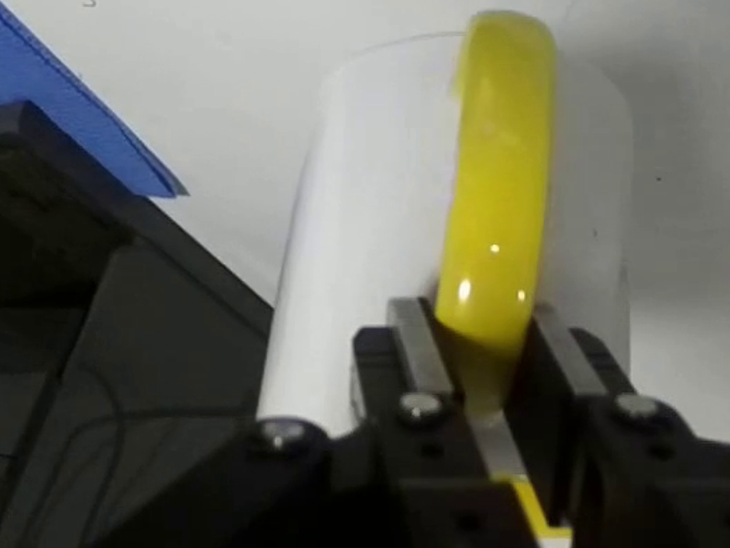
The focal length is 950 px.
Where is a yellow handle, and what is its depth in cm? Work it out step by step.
Position in the image: (505, 78)
Edges: (478, 411), (511, 13)
Apparent size = √((511 − 478)² + (411 − 13)²) = 399 px
True size ≈ 7.1 cm
Depth = focal length × true size / apparent size = 950 × 7.1 / 399 = 16.9 cm
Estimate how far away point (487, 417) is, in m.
0.167
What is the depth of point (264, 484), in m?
0.111
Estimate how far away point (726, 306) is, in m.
0.455
